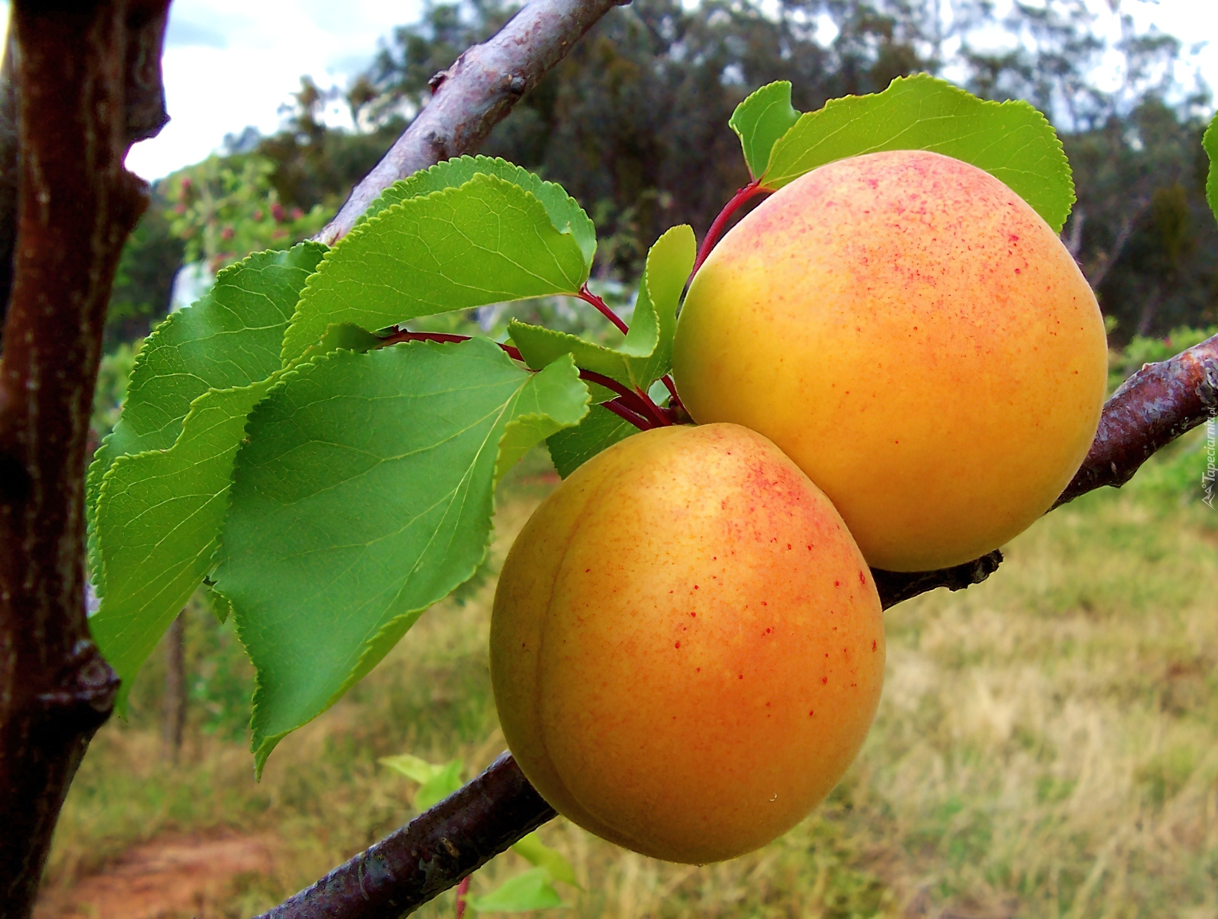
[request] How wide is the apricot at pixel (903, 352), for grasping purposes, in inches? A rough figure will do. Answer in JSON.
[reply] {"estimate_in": 2}
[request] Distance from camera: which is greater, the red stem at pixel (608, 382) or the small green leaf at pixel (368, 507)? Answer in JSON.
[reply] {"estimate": "red stem"}
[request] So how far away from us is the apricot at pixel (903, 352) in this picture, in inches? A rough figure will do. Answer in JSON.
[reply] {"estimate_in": 6}
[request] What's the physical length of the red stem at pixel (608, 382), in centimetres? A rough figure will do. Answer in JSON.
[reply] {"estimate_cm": 4}
